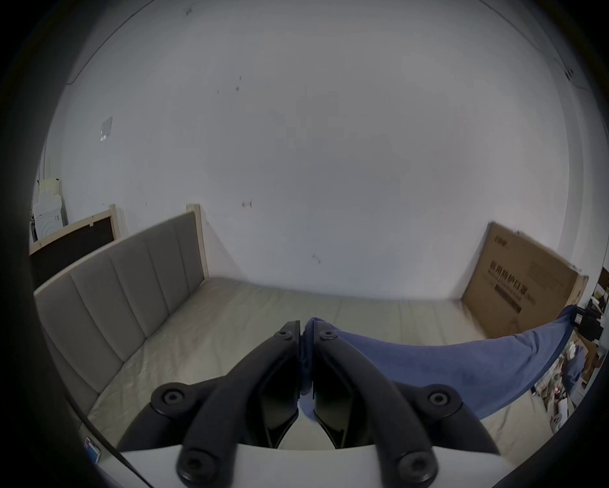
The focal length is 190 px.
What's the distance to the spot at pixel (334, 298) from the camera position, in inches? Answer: Close to 32.9 inches.
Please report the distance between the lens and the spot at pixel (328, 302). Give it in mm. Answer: Maybe 806 millimetres.
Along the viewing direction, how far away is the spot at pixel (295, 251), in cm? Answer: It's about 83.8 centimetres away.
